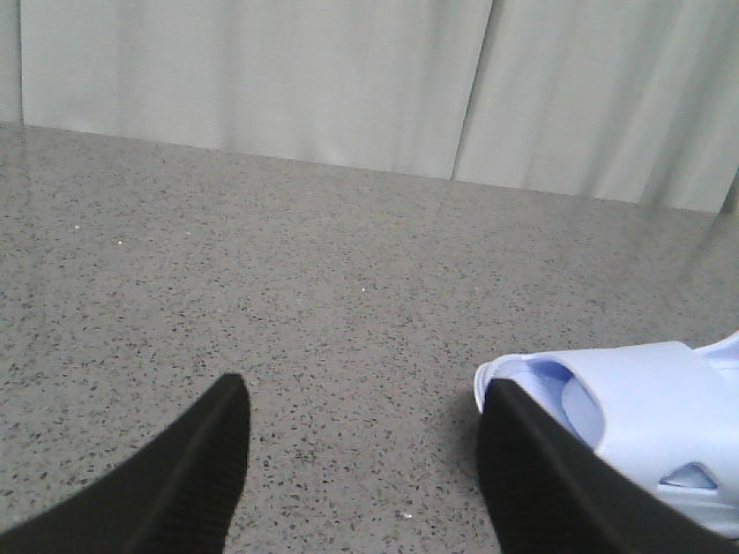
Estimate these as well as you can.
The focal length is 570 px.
To center the gripper on the wide strap, go left or right?
a. left
b. right
b
If we only count the gripper's forward direction, how far is the wide strap from the fingertips?
a. 6.1 cm
b. 11.8 cm
c. 22.9 cm
b
